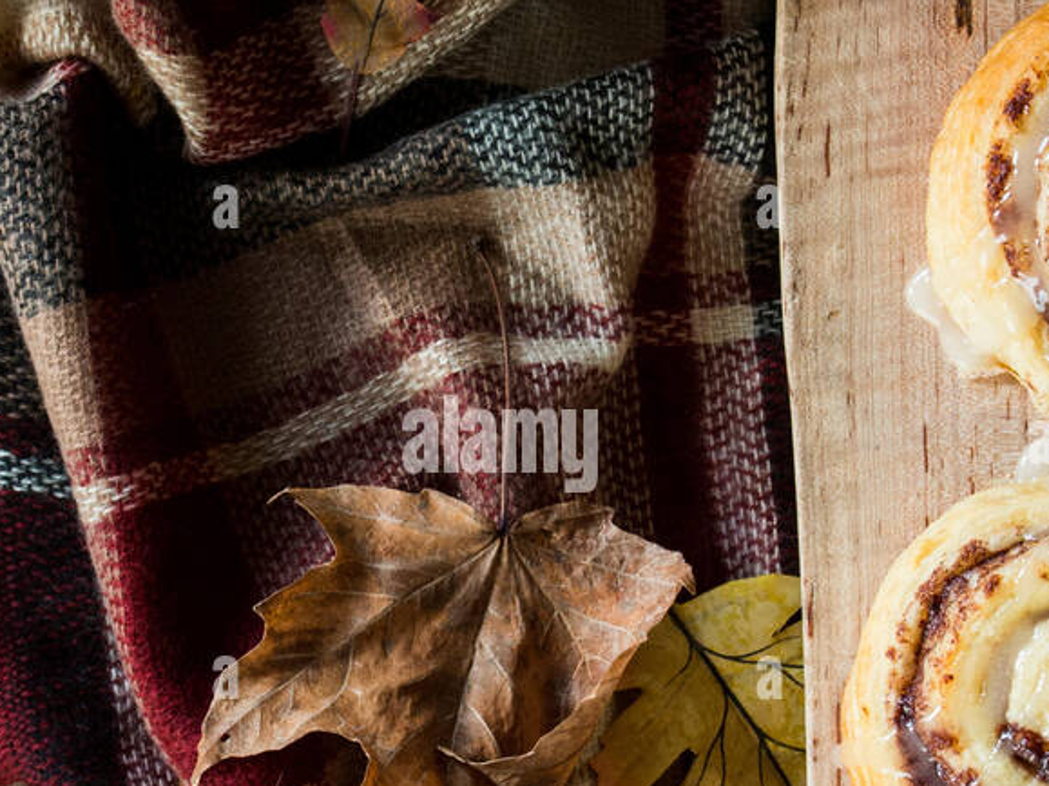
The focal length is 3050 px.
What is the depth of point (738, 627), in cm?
55.9
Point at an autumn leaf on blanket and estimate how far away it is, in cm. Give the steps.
Pixel: (446, 656)
Opposite edges: (202, 727), (691, 580)
Apparent size = sqrt((691 - 202)^2 + (727 - 580)^2) = 511 px
True size ≈ 9.1 cm
Distance = focal length * true size / apparent size = 3050 * 9.1 / 511 = 54.3 cm
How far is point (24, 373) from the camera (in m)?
0.568
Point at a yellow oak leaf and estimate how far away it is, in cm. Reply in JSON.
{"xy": [727, 766], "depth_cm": 56.0}
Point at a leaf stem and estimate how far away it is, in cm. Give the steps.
Pixel: (502, 373)
Opposite edges: (479, 236), (506, 533)
Apparent size = sqrt((506 - 479)^2 + (533 - 236)^2) = 298 px
True size ≈ 5.4 cm
Distance = focal length * true size / apparent size = 3050 * 5.4 / 298 = 55.3 cm
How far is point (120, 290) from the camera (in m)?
0.555
